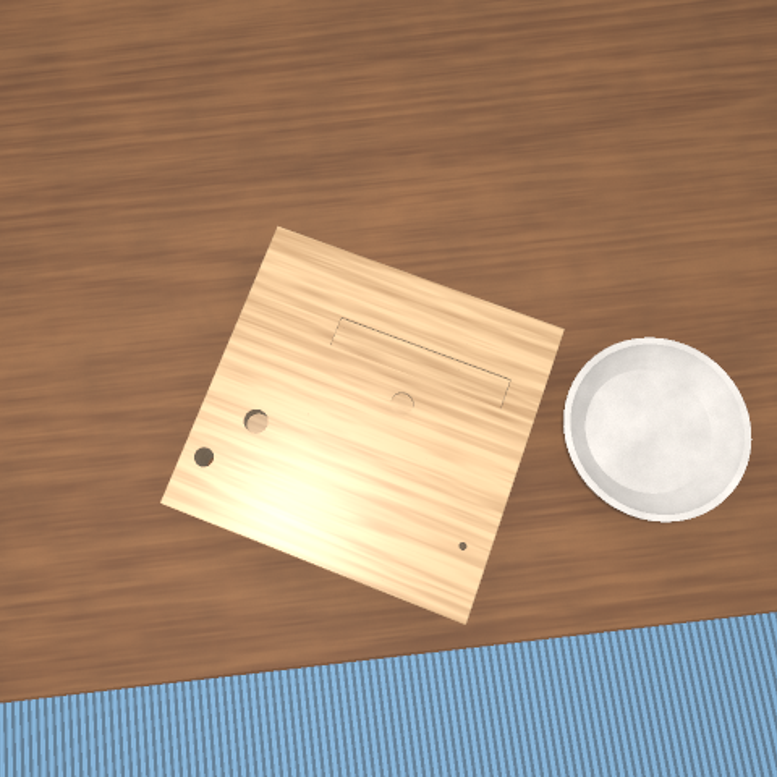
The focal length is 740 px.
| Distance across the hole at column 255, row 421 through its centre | 0.6 inches |
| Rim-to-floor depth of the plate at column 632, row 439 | 0.6 inches |
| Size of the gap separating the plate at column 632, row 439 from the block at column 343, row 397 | 1.0 inches |
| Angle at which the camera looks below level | 78° |
